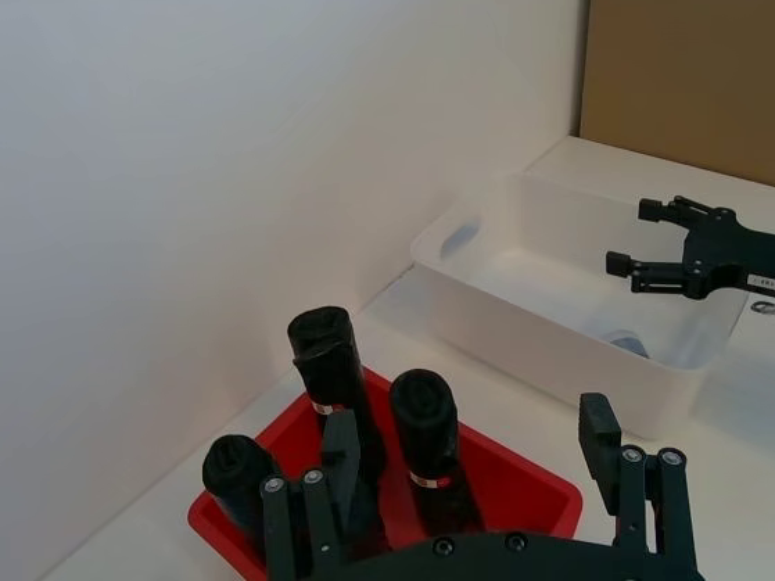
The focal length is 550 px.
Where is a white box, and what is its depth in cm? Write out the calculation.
Location: (559, 290)
Edge pixels: (526, 380), (615, 201)
Span in pixels = sqrt((615 - 526)^2 + (380 - 201)^2) = 200 px
Actual span: about 21.7 cm
Distance from the camera = focal length * actual span / span in pixels = 550 * 21.7 / 200 = 59.7 cm
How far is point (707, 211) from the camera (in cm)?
44.2
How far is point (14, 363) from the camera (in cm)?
37.1
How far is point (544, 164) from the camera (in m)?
0.868
